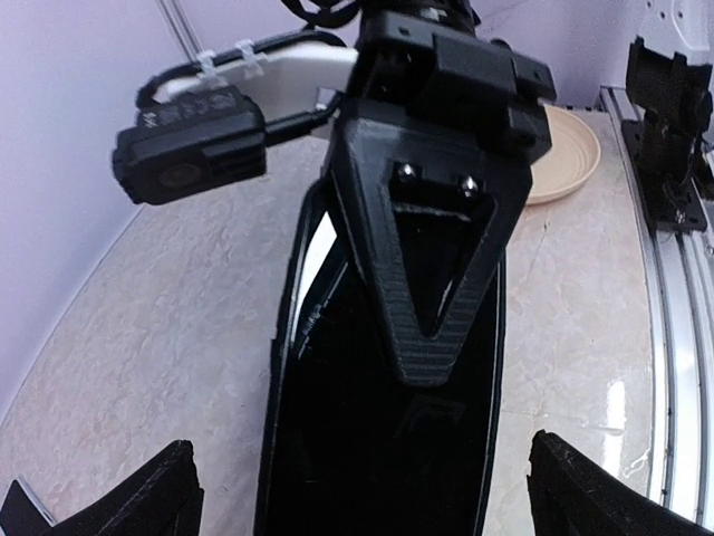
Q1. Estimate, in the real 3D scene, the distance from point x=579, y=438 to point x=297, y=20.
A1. about 68.9 cm

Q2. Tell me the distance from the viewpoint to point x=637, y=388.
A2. about 22.8 cm

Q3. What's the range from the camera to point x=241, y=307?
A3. about 38.7 cm

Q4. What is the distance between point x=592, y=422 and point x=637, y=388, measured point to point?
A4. about 4.5 cm

